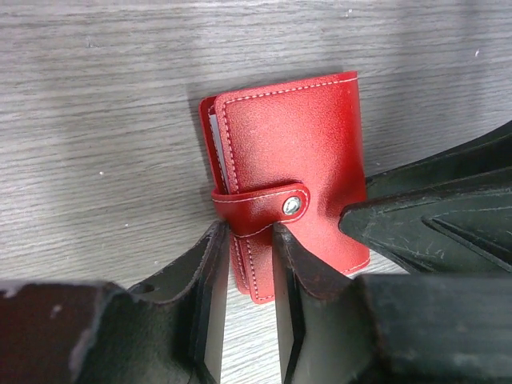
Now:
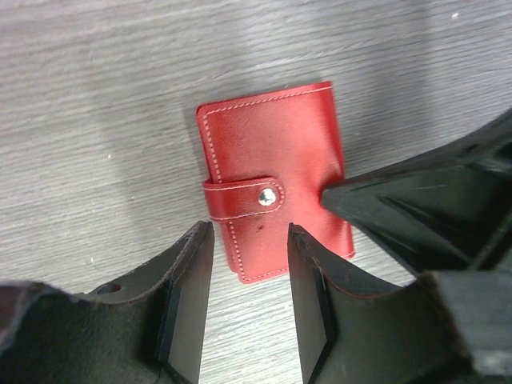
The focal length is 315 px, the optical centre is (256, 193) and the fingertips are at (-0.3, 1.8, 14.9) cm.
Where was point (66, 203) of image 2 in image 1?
[34, 231]
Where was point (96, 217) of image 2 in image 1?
[75, 248]
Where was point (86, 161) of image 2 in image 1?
[69, 177]
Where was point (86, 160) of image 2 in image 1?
[69, 176]
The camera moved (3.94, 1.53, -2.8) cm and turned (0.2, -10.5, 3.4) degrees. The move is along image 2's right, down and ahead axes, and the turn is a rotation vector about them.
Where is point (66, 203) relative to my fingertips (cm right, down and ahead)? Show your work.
Match in image 1: (34, 231)
Lens distortion: small
With the camera's turn undone = (34, 231) rotated by (-0.2, 10.5, -3.4) degrees = (113, 238)
Disparity in x = 113 - 66 = 47 px
Pixels from centre = 113 - 256 = -143 px
Depth = (focal length * move right - pixels from centre * move ahead) / disparity = (315 * 3.94 - (-143) * (-2.8)) / 47 = (1241.1 - 400.4) / 47 = 840.7 / 47 = 17.9 cm
Right of the camera ≈ -11.0 cm
Down from the camera ≈ 0.6 cm
From the fingertips = (right, down, depth) - fingertips = (-11.0, 0.6, 17.9) - (-0.3, 1.8, 14.9) = (-10.7, -1.2, 3.0) cm
Would closing now pinch that exact spot? no
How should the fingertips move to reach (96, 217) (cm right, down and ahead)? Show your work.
Match in image 1: (75, 248)
Lens distortion: small
With the camera's turn undone = (75, 248) rotated by (-0.2, 10.5, -3.4) degrees = (148, 253)
Disparity in x = 148 - 96 = 52 px
Pixels from centre = 148 - 256 = -108 px
Depth = (focal length * move right - pixels from centre * move ahead) / disparity = (315 * 3.94 - (-108) * (-2.8)) / 52 = (1241.1 - 302.4) / 52 = 938.7 / 52 = 18.1 cm
Right of the camera = (x - centre x) * depth / focal length = (96 - 256) * 18.1 / 315 = -9.2 cm
Down from the camera = (y - centre y) * depth / focal length = (217 - 193) * 18.1 / 315 = 1.4 cm
From the fingertips = (right, down, depth) - fingertips = (-9.2, 1.4, 18.1) - (-0.3, 1.8, 14.9) = (-8.9, -0.4, 3.2) cm
Would closing now pinch that exact spot? no
